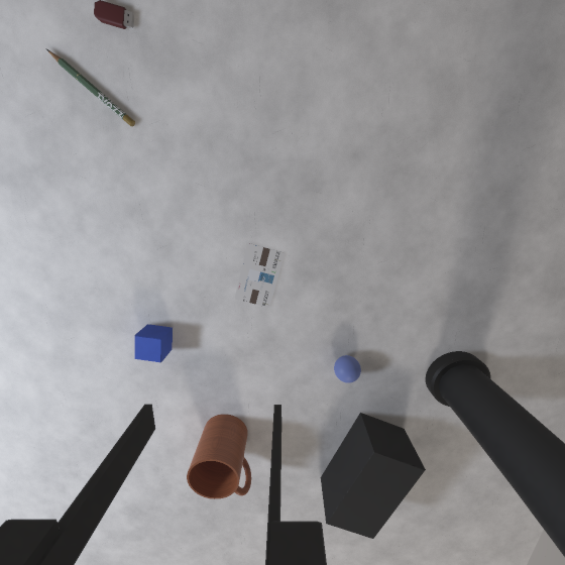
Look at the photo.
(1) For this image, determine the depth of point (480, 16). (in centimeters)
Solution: 29.7 cm
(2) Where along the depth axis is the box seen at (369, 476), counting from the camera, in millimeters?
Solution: 388 mm
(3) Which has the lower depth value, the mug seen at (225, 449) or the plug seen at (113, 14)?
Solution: the plug
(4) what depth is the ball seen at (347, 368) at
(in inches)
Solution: 15.1 in
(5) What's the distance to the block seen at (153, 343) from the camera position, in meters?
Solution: 0.376 m
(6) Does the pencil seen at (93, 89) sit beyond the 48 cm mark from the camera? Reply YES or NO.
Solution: NO
